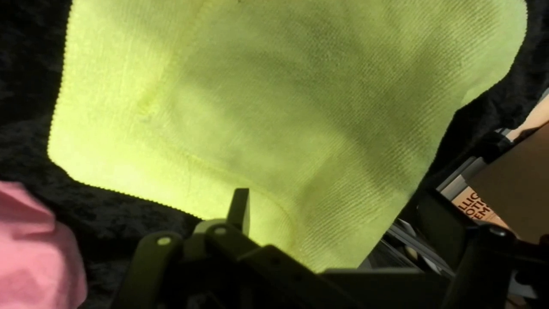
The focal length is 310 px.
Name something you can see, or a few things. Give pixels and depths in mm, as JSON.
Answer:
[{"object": "yellow cloth", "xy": [275, 111], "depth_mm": 167}]

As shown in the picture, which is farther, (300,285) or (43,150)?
(43,150)

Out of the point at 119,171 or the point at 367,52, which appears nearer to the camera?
the point at 367,52

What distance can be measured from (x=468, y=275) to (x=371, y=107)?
9.8 cm

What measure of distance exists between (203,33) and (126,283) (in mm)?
112

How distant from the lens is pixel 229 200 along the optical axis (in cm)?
19.1

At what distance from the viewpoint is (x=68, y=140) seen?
0.170 m

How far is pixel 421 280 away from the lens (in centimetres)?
9.3

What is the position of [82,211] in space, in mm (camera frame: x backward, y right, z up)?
(-211, -130, -37)

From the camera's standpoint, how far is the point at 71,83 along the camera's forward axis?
0.513 ft

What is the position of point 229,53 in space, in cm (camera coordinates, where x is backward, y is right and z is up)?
(-15.4, -2.3, 5.0)

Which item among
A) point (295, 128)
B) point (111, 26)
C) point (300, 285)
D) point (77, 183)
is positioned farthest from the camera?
point (77, 183)

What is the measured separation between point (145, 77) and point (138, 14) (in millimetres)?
29

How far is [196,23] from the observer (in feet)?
0.483

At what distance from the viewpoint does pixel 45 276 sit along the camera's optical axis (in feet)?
0.642

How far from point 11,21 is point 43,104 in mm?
43

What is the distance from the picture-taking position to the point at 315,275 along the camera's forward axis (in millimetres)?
86

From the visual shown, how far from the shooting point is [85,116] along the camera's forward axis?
0.164 m
